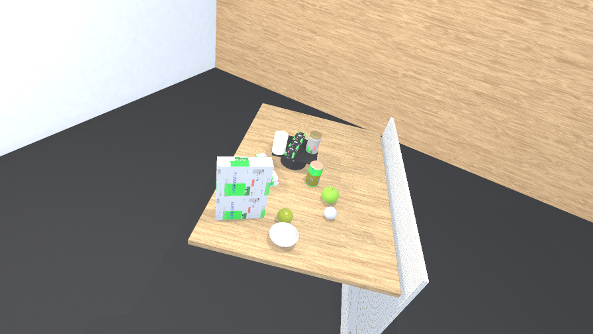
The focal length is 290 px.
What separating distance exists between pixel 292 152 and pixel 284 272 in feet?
3.398

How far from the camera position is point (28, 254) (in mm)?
1817

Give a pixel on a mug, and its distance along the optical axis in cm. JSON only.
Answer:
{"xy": [280, 142], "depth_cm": 139.8}

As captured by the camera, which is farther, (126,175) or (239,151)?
(126,175)

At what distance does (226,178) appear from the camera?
1056 mm

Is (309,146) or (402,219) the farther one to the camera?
(309,146)

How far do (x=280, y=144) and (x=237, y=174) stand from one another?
39.8cm

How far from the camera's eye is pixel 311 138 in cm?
145.0

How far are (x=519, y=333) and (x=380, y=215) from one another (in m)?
1.637

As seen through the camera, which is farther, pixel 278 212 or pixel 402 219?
pixel 402 219

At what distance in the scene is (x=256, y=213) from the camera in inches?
47.95

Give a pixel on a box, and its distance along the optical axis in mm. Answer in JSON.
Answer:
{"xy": [242, 187], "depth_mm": 1102}

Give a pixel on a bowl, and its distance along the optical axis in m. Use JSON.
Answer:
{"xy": [284, 234], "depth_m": 1.200}

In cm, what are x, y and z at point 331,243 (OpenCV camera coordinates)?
(14.7, 31.6, 121.9)

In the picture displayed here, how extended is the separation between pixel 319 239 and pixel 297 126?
33.63 inches

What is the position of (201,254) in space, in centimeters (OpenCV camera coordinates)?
(-66.0, 60.5, 204.8)

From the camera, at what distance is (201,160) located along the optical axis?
2.770 m

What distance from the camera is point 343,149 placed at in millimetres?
1765

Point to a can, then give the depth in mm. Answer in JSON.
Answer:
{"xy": [314, 173], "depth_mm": 1398}

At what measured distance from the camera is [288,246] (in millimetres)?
1131

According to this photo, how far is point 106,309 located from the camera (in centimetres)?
167.5
